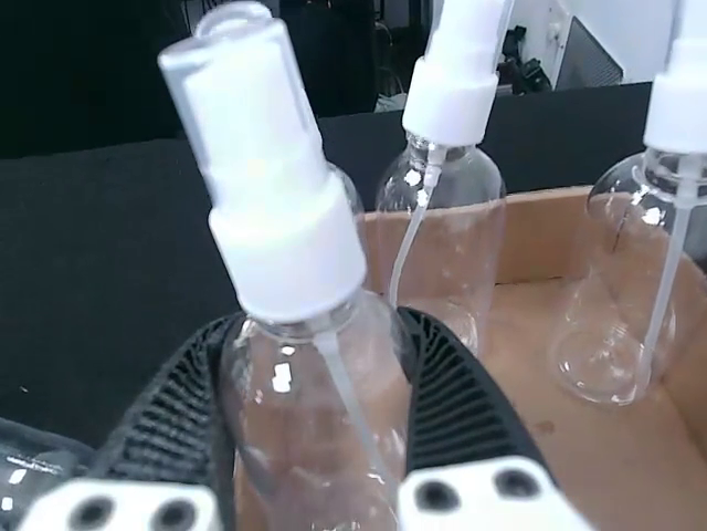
Find a capped bottle. Give the pixel, then the depth in centimetres. Not visible? Then just say 'unknown'.
(298, 431), 10.4 centimeters
How far into the scene is point (141, 103), counting from the camera in centimetres?
68.5
Would you say point (517, 392) is behind point (43, 401), depth-wise, from the camera's view?
no
